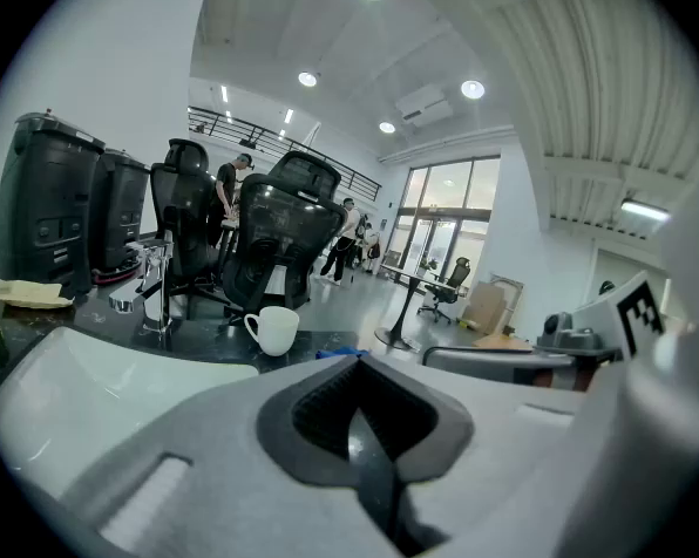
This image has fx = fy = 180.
Compared with the point at (429, 315), the point at (447, 230) is farther from the lens by 1.3 meters.
Going straight from the point at (243, 223) to the point at (476, 269) covers 4.4 meters.
Of the point at (225, 362) and the point at (243, 223), the camera is farther from the point at (243, 223).
distance from the point at (212, 155) to the point at (429, 315) is roughly 6.9 meters
Looking through the camera, the point at (212, 155) is about 3.6 meters away.
